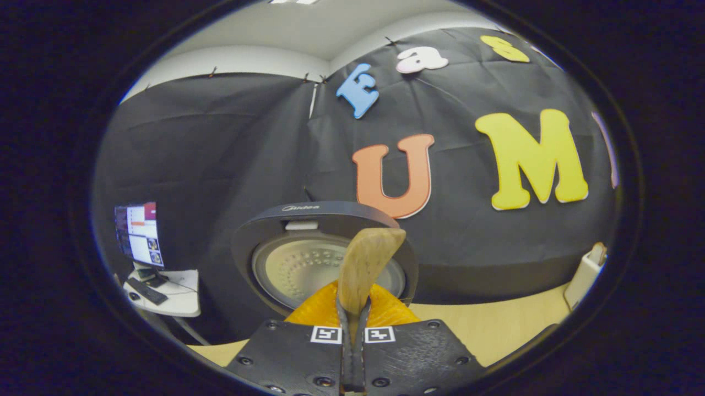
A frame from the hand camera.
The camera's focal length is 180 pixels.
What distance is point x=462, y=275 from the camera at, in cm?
41.2 centimetres

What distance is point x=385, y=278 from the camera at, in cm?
18.2 centimetres

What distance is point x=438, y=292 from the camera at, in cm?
46.0 centimetres

